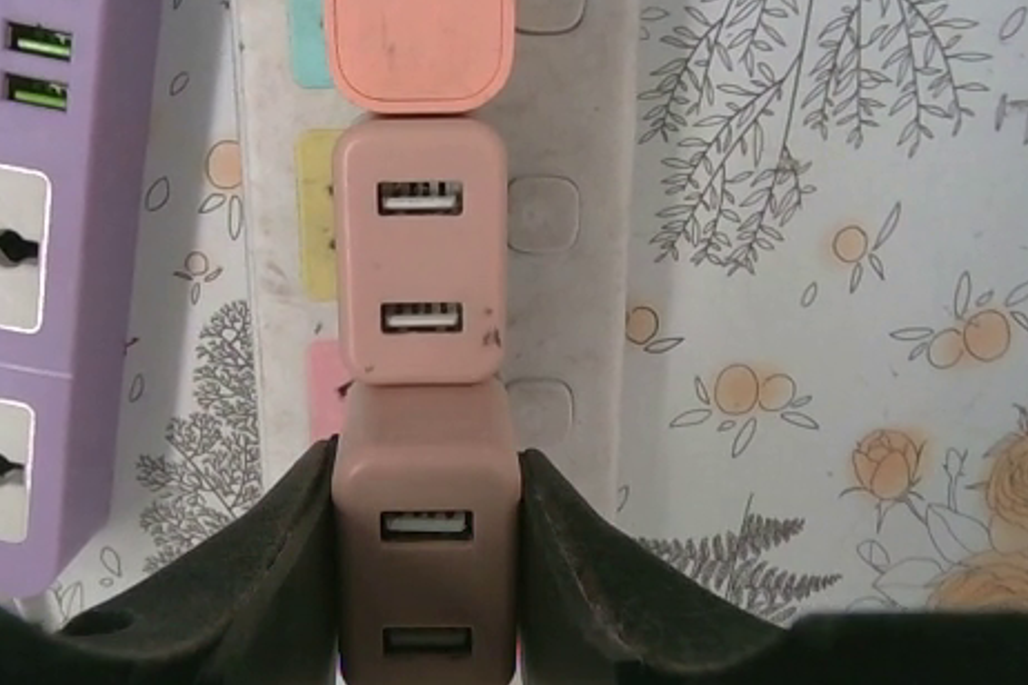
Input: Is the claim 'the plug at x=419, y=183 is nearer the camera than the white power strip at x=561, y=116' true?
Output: yes
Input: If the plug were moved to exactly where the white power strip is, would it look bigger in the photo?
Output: no
